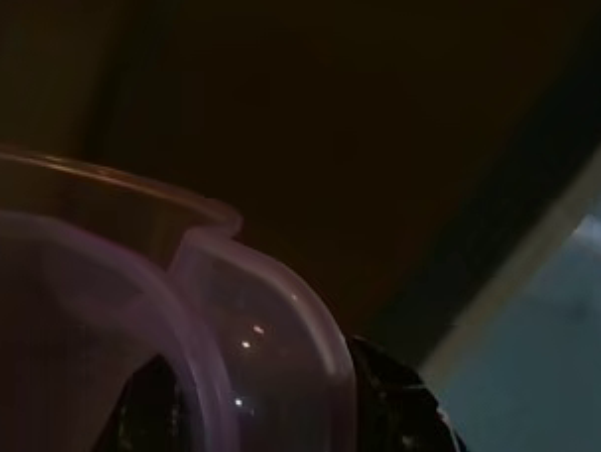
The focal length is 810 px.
What distance is the spot at pixel (x=294, y=312) from the camera at? Measure in centimetres. Round it. Leave out the unit.
Answer: 9
what depth is the spot at pixel (x=213, y=365) at
Measure in centimetres. Round it. Leave out the unit.
Answer: 9
distance camera the spot at pixel (x=56, y=236)
Measure in centimetres. Round it. Leave out the unit.
Answer: 10
Depth of the spot at pixel (x=411, y=387) from the viewer? Measure in centimetres. Round it. Leave out the unit.
Answer: 9
camera to the spot at pixel (x=125, y=270) distance pls
Measure in centimetres. Round it. Leave out the unit.
Answer: 10
Depth reading at the spot at pixel (x=282, y=371)? Measure in centimetres. Round it. Leave out the unit.
Answer: 9
distance camera the spot at pixel (x=250, y=411)
Measure in centimetres. Round it. Leave out the unit.
Answer: 9
